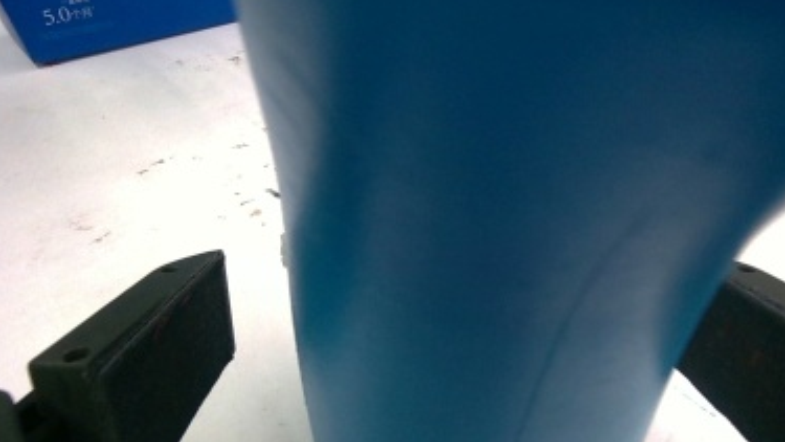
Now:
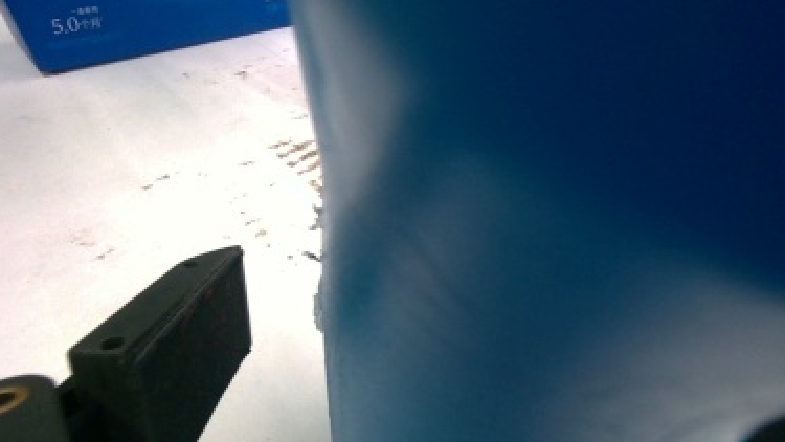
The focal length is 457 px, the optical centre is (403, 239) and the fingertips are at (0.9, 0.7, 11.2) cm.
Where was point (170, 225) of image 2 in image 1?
[166, 208]
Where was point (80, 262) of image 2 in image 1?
[78, 246]
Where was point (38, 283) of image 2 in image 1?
[37, 267]
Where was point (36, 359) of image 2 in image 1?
[35, 340]
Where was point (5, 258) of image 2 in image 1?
[4, 244]
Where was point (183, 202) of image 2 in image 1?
[178, 185]
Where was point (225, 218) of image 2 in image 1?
[219, 200]
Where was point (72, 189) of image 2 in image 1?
[68, 176]
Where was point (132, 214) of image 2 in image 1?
[129, 199]
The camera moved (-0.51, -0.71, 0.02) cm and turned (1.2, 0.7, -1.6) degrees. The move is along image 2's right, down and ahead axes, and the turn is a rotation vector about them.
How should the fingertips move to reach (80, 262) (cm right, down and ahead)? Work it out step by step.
Same point in image 1: (78, 246)
Lens distortion: small
Corrected for the turn = (78, 246) rotated by (-1.2, -0.7, 1.6) degrees = (69, 246)
Shift in y = 246 - 262 = -16 px
Pixels from centre = 246 - 239 = 7 px
Depth = (focal length · move down - pixels from centre · move ahead) / shift = (457 · (-0.71) - 7 · 0.02) / (-16) = (-324.47 - 0.14) / (-16) = -324.61 / (-16) = 20.3 cm
Right of the camera = (x - centre x) · depth / focal length = (80 - 403) · 20.3 / 457 = -14.3 cm
Down from the camera = (y - centre y) · depth / focal length = (262 - 239) · 20.3 / 457 = 1.0 cm
Offset = (right, down, depth) - fingertips = (-14.3, 1.0, 20.3) - (0.9, 0.7, 11.2) = (-15.2, 0.3, 9.1) cm
Between the fingers? no
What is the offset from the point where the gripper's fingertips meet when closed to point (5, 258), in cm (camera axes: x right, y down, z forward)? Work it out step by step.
Same point in image 1: (4, 244)
Lens distortion: small
Corrected for the turn = (4, 244) rotated by (-1.2, -0.7, 1.6) degrees = (-6, 242)
Shift in y = 242 - 258 = -16 px
Pixels from centre = 242 - 239 = 3 px
Depth = (focal length · move down - pixels from centre · move ahead) / shift = (457 · (-0.71) - 3 · 0.02) / (-16) = (-324.47 - 0.06) / (-16) = -324.53 / (-16) = 20.3 cm
Right of the camera ≈ -17.9 cm
Down from the camera ≈ 0.8 cm
Offset = (right, down, depth) - fingertips = (-17.9, 0.8, 20.3) - (0.9, 0.7, 11.2) = (-18.8, 0.1, 9.1) cm
Between the fingers? no
